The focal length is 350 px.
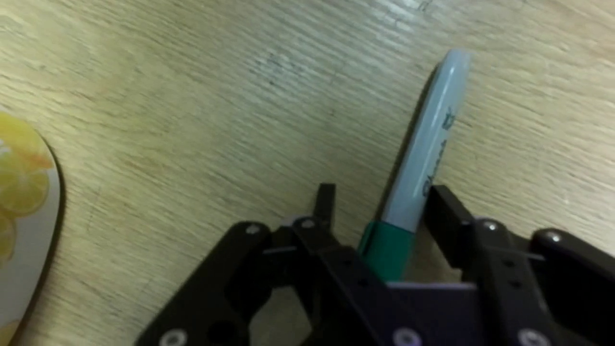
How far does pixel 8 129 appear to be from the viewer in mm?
141

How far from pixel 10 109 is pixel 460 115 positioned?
21.5 centimetres

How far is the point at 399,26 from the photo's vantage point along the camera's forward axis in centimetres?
17.2

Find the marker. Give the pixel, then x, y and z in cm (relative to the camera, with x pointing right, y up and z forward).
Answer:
(423, 154), at (5.0, 0.9, 15.6)

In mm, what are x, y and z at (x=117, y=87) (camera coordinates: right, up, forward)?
(-91, 41, 168)

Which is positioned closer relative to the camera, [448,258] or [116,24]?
[448,258]

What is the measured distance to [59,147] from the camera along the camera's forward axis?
167mm

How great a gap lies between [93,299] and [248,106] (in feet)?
0.382

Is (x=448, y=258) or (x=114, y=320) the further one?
(x=114, y=320)

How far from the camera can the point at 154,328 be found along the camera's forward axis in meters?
0.079

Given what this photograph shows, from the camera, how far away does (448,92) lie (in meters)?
0.158

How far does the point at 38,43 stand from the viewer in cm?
16.8

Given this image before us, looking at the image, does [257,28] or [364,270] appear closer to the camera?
[364,270]

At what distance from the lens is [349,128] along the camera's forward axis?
17.0 cm

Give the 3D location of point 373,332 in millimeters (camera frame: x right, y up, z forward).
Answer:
(13, -32, 71)

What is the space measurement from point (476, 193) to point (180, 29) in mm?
164

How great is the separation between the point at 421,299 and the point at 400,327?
0.023 metres

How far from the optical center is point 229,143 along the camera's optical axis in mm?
169
